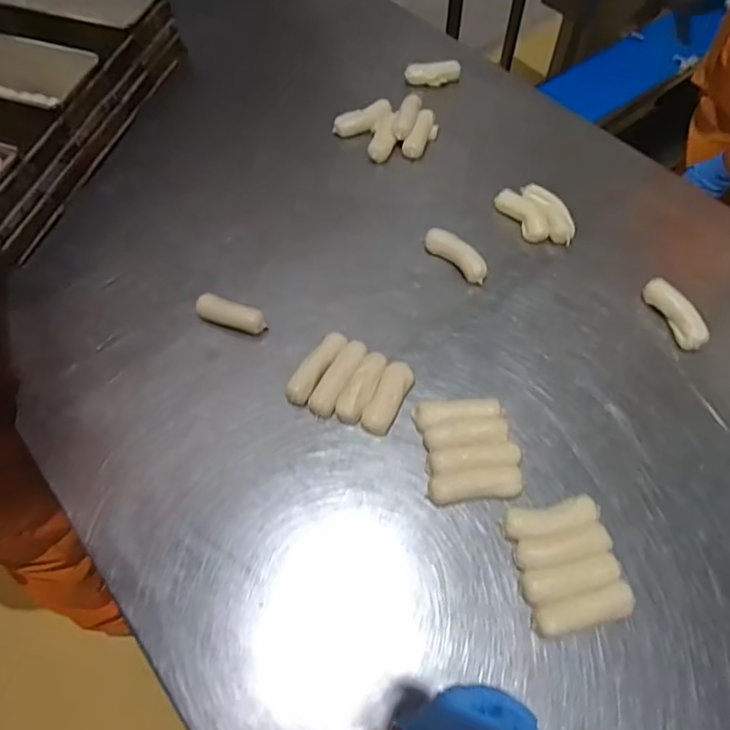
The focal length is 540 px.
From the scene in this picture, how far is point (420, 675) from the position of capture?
58.5cm

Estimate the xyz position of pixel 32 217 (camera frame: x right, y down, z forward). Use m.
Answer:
(-0.539, -0.240, 0.874)

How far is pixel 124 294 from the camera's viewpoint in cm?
80.7

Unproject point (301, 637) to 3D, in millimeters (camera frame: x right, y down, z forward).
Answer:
(-71, 306, 605)

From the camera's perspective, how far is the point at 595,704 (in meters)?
0.557

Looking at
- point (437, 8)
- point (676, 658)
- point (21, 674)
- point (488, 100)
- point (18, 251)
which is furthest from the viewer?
point (437, 8)

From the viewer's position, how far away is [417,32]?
3.936 feet

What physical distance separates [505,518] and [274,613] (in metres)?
0.289

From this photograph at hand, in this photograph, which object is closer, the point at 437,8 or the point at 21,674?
the point at 21,674

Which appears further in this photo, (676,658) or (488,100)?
(488,100)

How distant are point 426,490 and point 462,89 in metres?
0.791

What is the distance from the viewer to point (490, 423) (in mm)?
668

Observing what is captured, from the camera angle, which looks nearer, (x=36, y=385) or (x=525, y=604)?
(x=525, y=604)

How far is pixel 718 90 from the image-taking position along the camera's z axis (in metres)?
1.061

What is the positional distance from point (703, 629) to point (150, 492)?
0.658 m

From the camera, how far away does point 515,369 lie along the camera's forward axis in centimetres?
77.3

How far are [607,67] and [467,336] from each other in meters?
0.882

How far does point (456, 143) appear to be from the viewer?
3.216ft

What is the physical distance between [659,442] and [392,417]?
34.8 centimetres

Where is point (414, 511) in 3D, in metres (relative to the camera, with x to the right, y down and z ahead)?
(0.059, 0.177, 0.654)

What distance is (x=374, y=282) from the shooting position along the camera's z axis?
32.89 inches

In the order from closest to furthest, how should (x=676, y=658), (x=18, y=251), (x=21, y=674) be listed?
(x=676, y=658), (x=18, y=251), (x=21, y=674)

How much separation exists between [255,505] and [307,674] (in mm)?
195
